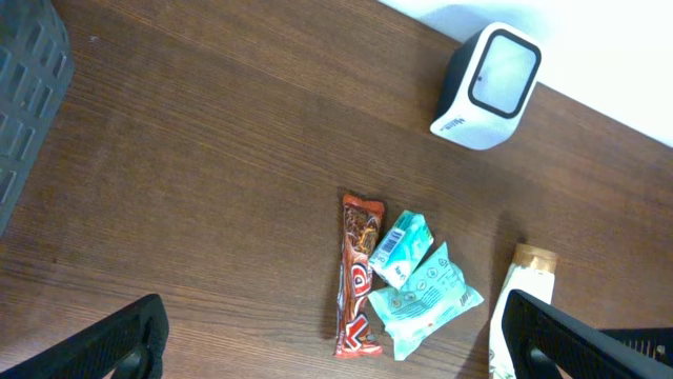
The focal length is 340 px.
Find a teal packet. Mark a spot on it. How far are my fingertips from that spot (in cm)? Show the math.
Where the fingertips would meet: at (334, 311), depth ≈ 9.5 cm
Teal packet: at (414, 310), depth ≈ 37.3 cm
Forward = object depth - fingertip depth = 37.3 - 9.5 = 27.8 cm
Right of the fingertips ≈ 8.5 cm
Down from the fingertips ≈ 9.7 cm
Total distance = √(forward² + right² + down²) = √(27.8² + 8.5² + 9.7²) = 30.6 cm
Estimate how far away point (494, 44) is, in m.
0.379
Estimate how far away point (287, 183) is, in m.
0.382
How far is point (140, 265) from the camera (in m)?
0.331
